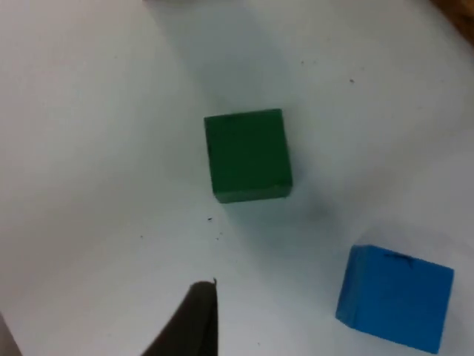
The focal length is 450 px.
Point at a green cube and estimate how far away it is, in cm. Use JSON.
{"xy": [246, 155], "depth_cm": 27.7}
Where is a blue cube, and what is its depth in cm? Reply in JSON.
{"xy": [394, 298], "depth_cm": 25.6}
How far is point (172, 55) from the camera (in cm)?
34.1
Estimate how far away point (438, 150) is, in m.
0.320
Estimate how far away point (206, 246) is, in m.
0.314
